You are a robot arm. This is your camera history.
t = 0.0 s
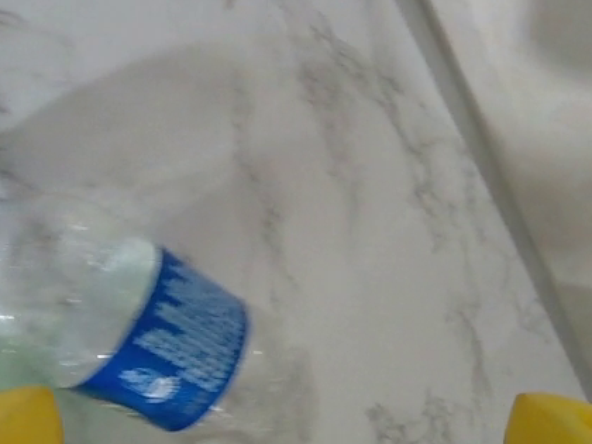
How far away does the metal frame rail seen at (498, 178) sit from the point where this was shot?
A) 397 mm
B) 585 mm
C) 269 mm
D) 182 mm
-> A
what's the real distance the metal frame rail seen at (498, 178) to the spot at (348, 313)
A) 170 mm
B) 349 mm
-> A
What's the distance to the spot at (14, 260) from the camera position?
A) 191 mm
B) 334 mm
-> A
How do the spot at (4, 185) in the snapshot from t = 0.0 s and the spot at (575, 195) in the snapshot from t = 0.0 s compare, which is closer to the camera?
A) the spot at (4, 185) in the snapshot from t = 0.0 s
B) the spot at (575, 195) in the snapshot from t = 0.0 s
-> A
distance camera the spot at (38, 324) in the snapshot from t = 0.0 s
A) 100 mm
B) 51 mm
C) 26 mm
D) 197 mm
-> D
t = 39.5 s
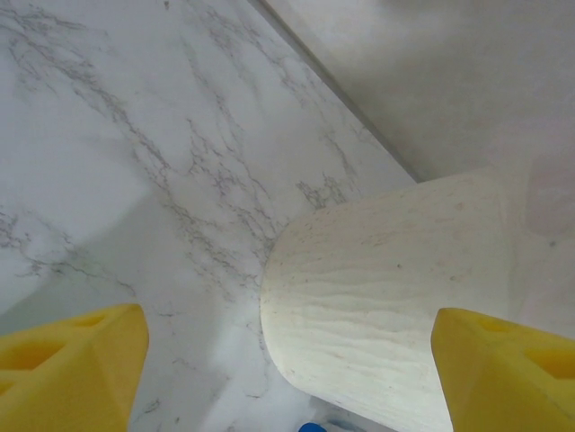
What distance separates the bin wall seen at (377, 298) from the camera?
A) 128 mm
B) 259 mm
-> B
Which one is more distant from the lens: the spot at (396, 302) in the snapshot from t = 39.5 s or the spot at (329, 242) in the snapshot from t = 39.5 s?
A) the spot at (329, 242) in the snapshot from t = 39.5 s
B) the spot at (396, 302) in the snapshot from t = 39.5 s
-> A
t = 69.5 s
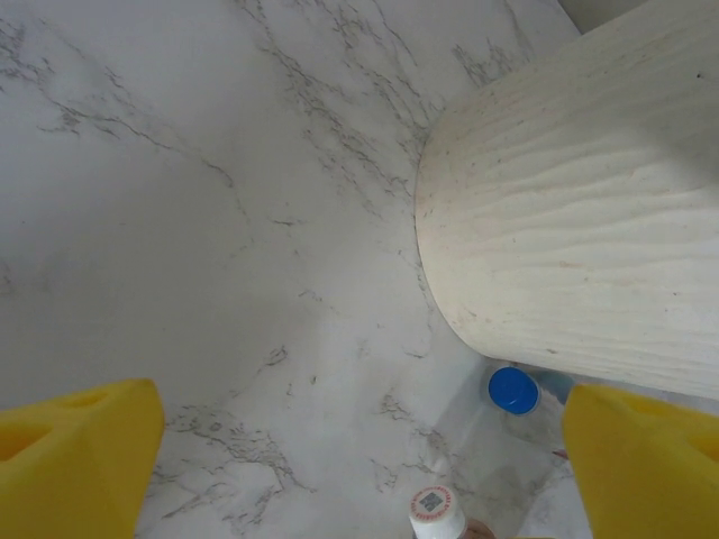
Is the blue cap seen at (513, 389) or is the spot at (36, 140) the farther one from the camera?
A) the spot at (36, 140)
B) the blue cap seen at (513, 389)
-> B
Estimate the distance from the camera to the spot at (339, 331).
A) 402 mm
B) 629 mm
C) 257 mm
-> C
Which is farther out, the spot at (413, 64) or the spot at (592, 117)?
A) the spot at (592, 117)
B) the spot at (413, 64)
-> B
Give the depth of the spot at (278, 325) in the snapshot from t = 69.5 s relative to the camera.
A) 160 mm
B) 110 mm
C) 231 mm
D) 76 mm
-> C
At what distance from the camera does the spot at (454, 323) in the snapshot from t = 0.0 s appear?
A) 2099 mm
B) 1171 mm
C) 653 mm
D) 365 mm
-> D
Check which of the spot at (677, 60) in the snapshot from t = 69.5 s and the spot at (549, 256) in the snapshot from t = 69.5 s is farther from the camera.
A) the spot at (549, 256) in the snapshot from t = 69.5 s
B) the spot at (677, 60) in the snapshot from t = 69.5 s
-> A
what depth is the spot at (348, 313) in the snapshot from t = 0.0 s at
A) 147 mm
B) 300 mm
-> B
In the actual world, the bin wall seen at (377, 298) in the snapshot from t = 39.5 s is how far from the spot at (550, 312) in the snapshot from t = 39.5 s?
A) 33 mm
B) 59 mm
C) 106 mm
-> C
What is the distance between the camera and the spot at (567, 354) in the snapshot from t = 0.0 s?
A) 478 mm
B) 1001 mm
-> A
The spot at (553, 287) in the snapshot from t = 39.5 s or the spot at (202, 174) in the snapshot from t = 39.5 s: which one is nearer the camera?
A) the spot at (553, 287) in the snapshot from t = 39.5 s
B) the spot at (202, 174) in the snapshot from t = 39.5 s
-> A
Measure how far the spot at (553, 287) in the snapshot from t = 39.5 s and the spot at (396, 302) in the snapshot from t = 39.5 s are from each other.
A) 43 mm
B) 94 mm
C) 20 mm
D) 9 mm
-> B
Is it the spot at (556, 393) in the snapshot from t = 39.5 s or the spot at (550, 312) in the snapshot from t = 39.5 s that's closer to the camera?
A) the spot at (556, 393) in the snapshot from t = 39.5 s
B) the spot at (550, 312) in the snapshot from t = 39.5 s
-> A
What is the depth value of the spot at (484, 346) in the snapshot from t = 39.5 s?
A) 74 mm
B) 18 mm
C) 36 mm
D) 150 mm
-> A
